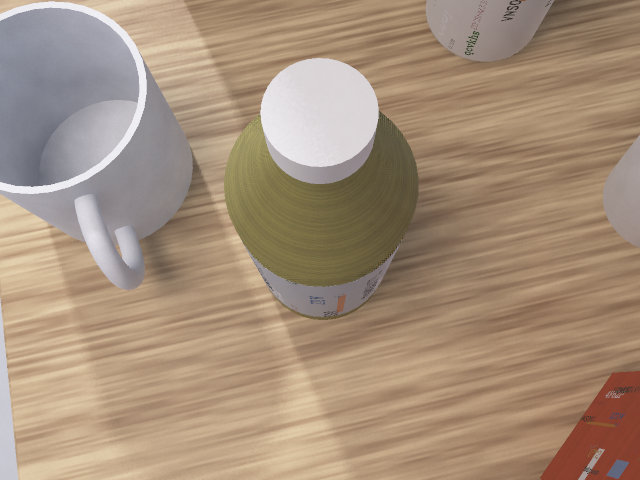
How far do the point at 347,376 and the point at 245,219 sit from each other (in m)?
0.144

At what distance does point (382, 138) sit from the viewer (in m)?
0.185

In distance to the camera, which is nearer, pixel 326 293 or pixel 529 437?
pixel 326 293

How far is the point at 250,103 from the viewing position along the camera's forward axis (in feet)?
1.144

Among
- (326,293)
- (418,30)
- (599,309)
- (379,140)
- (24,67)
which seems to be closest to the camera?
(379,140)

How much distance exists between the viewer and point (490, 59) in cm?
34.6

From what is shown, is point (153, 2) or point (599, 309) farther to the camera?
point (153, 2)

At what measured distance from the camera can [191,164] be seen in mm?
336

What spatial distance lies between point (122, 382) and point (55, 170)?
122mm

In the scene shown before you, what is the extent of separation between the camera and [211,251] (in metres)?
0.328

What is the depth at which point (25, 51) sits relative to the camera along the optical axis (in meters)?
0.284

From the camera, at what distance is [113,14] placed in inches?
14.30

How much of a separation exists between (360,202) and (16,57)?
200mm

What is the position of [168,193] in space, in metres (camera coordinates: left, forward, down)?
(0.077, 0.310, -0.024)

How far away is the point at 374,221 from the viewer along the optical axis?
187 millimetres

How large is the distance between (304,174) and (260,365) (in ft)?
0.583

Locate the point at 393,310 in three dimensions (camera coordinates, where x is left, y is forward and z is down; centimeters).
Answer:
(-3.9, 31.9, 3.7)
